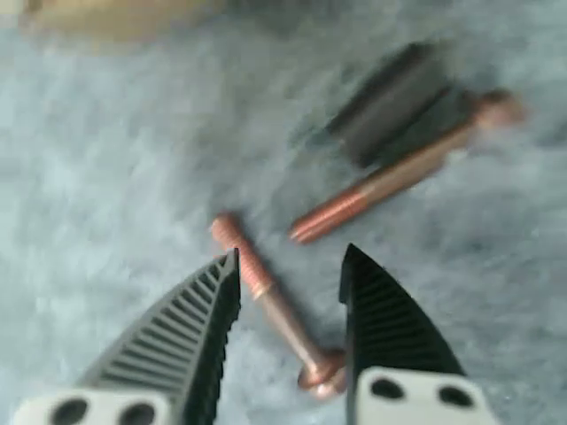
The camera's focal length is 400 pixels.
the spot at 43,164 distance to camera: 0.147 m
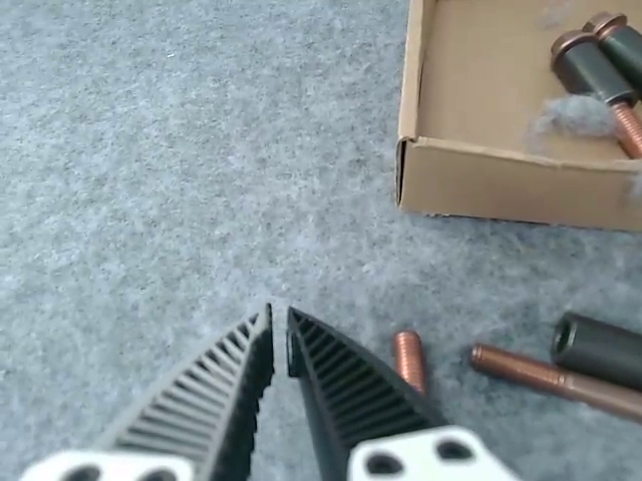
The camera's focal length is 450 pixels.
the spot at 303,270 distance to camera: 0.176 m
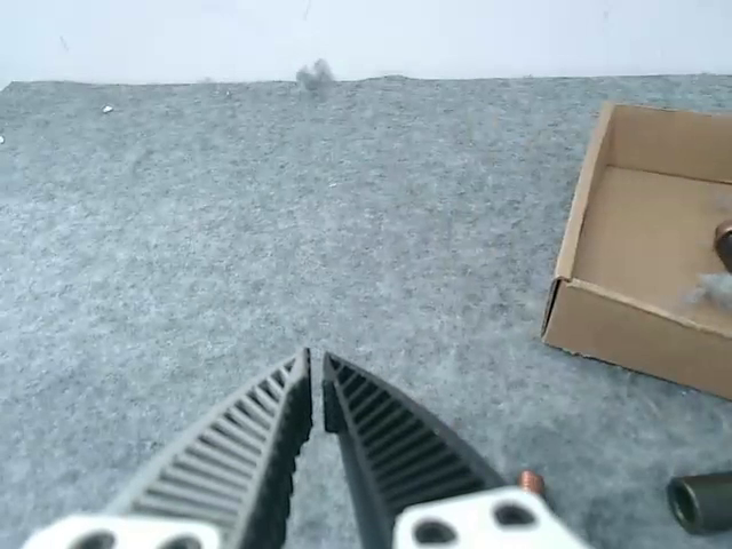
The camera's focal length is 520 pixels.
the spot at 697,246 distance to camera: 0.253 m
